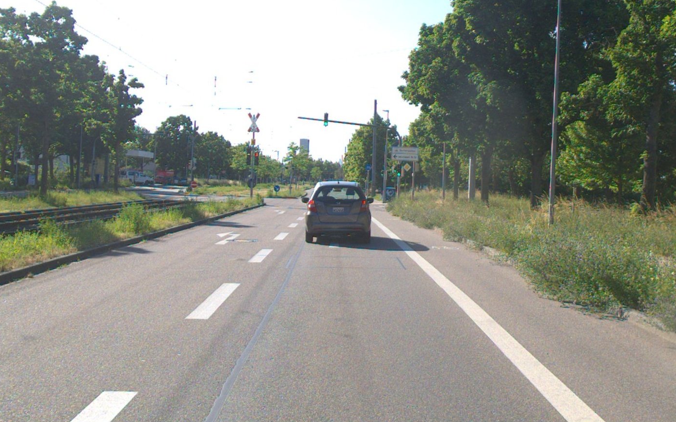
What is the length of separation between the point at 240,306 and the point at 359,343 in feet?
8.50

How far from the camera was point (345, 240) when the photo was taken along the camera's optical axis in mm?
20732

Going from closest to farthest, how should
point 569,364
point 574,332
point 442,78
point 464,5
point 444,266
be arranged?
point 569,364 → point 574,332 → point 444,266 → point 464,5 → point 442,78

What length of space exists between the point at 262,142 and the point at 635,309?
145ft

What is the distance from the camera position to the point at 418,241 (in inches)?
819

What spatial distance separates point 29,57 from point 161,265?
31.1 metres

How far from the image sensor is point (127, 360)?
6691 mm

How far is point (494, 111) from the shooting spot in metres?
31.4

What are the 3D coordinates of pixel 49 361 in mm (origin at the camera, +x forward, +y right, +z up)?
(6613, -2394, -1183)

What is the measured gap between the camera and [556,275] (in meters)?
10.4

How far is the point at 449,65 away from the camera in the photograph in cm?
3522

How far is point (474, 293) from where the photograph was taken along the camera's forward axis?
1086 centimetres

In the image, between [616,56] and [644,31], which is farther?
[616,56]

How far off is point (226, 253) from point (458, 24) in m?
19.8

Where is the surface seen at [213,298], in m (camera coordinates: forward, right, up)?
(10.21, -1.60, -1.07)

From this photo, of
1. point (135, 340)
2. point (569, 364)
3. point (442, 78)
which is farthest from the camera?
point (442, 78)

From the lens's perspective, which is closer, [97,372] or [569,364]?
[97,372]

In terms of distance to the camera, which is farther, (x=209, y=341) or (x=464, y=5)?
(x=464, y=5)

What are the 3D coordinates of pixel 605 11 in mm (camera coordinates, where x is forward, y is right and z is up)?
(31183, 10849, 7708)

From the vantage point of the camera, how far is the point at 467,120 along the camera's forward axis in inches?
1356

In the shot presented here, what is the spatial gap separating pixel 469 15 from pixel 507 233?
17639 millimetres

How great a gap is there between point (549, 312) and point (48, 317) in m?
5.78

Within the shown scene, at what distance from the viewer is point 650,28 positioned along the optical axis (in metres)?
21.2
